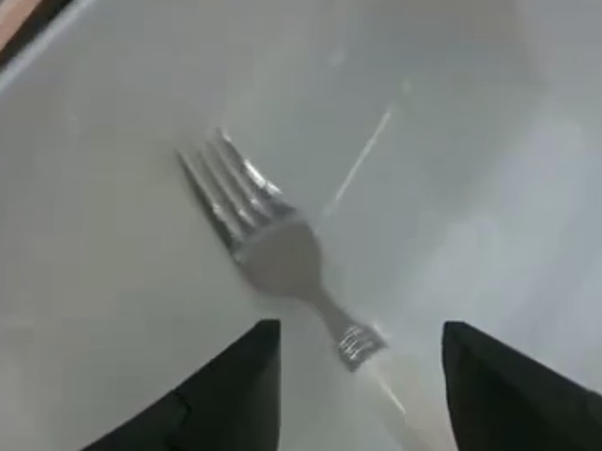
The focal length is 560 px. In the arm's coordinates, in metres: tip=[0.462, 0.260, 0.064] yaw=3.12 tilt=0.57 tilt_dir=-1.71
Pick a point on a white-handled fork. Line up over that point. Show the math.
White-handled fork: pixel (282, 273)
Spot straight below the gripper: (334, 352)
Gap right in the picture ≈ -0.017 m
Gap up in the picture ≈ 0.024 m
Picture right, in the arm's axes = (cos(yaw), sin(yaw)) = (cos(3.12), sin(3.12)) = (-1.000, 0.022)
Picture up, in the arm's axes = (-sin(yaw), cos(yaw)) = (-0.022, -1.000)
Move = gap right × picture right + gap up × picture up = -0.017 × (-1.000, 0.022) + 0.024 × (-0.022, -1.000) = (0.016, -0.024) m
Target = tip + move = (0.462, 0.260) + (0.016, -0.024) = (0.478, 0.236) m
Distance to move = √(0.016² + (-0.024)²) = 0.029 m
Lined up before the move (within 0.02 m)? 0.029 ≥ 0.02, so no
